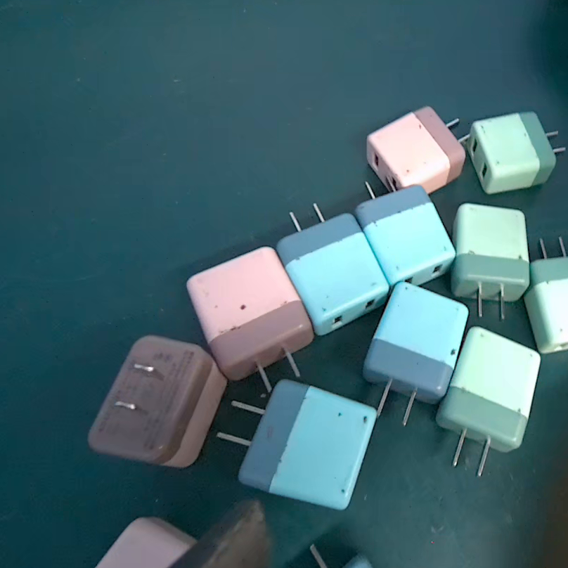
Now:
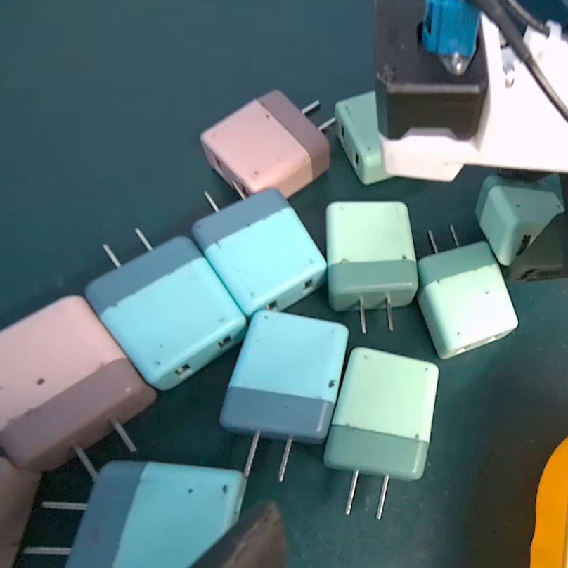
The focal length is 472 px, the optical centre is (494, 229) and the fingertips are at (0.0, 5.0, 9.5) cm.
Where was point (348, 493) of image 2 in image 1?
[455, 449]
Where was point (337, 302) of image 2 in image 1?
[459, 288]
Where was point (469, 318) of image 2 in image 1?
out of view
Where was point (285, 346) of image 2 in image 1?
[419, 314]
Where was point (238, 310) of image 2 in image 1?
[385, 279]
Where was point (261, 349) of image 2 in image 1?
[400, 312]
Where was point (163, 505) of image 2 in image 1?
[319, 422]
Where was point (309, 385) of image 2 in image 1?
[435, 349]
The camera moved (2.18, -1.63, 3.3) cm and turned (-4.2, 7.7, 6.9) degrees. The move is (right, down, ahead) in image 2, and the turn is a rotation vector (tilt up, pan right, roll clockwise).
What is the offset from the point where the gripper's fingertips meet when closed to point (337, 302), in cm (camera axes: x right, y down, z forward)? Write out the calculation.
Same point in image 1: (459, 288)
Lens distortion: small
With the camera's turn undone = (459, 288) rotated by (4.2, -7.7, -6.9) degrees = (400, 262)
Disparity in x = 400 - 337 = 63 px
Pixels from centre = 400 - 494 = -94 px
Depth = (focal length * move right - pixels from centre * move ahead) / disparity = (472 * 2.18 - (-94) * 3.3) / 63 = (1028.96 - (-310.2)) / 63 = 1339.16 / 63 = 21.3 cm
Right of the camera ~ -7.1 cm
Down from the camera ~ 3.1 cm
From the fingertips = (right, down, depth) - fingertips = (-7.1, 3.1, 21.3) - (0.0, 5.0, 9.5) = (-7.1, -1.9, 11.8) cm
Is that point where the fingertips would close? no
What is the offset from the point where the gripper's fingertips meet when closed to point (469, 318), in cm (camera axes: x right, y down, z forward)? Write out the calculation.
Same point in image 1: out of view, so can't triangulate
Depth by eye ~ 22.0 cm
Right of the camera ~ -1.2 cm
Down from the camera ~ 3.9 cm
From the fingertips = (right, down, depth) - fingertips = (-1.2, 3.9, 22.0) - (0.0, 5.0, 9.5) = (-1.2, -1.1, 12.5) cm
Is that point where the fingertips would close? no
